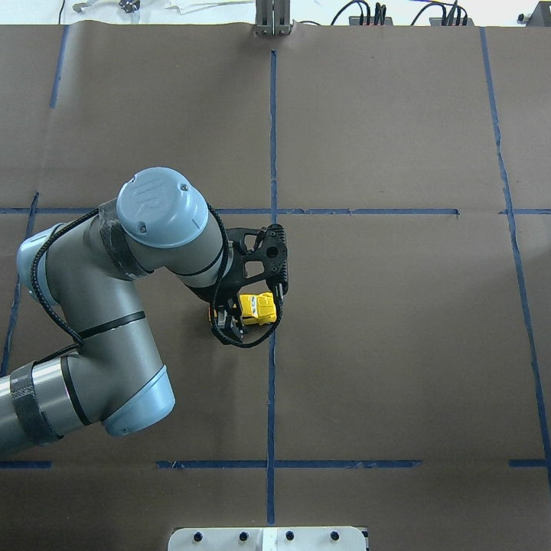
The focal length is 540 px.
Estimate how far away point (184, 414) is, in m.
0.782
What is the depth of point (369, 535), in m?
0.722
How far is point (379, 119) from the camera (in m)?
0.968
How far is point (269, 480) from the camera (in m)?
0.750
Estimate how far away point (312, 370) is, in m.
0.801
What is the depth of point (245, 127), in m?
0.960
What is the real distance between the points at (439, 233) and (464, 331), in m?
0.170
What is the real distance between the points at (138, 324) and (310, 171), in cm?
49.2
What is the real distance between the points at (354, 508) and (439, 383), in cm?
21.7
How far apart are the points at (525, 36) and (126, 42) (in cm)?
76.7
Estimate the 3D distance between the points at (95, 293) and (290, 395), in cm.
36.7
